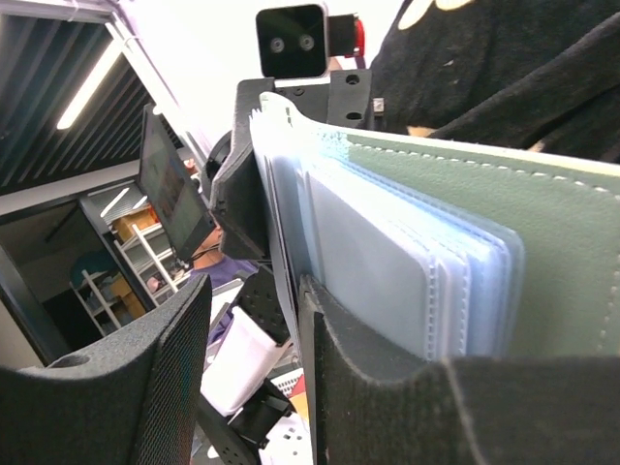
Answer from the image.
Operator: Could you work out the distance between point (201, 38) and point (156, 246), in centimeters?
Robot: 387.9
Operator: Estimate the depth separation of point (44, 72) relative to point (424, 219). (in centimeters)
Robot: 261.6
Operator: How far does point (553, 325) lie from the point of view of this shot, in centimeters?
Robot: 9.6
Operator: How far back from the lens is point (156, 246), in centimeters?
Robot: 422.1
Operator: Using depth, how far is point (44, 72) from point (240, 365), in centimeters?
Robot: 316.8
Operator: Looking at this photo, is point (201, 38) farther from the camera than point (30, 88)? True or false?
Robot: false
